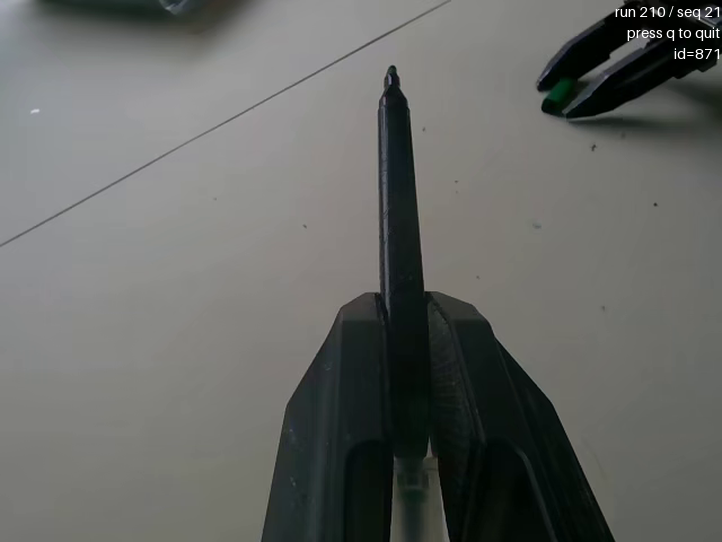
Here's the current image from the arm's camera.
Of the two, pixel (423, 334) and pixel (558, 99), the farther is pixel (558, 99).
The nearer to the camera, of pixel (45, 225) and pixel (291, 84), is pixel (45, 225).
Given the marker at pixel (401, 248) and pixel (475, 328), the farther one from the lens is the marker at pixel (401, 248).
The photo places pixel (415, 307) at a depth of 8.8 cm.
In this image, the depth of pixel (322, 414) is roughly 6.3 cm.
